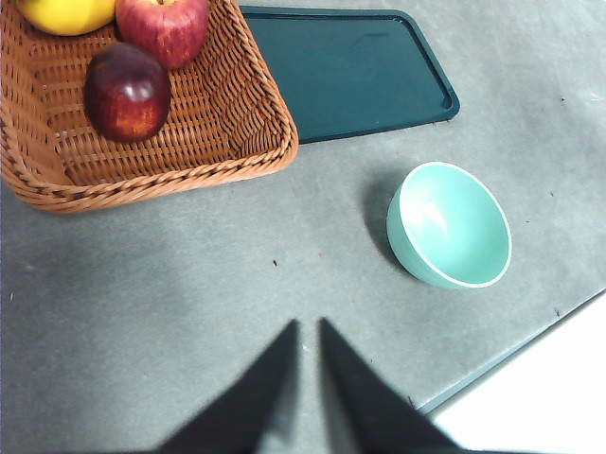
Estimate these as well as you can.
[INFO] point (432,24) distance from lens (inches): 23.3
[INFO] farther one between point (593,68) and point (276,141): point (593,68)
[INFO] range point (432,24) to point (389,74) (inches): 5.9
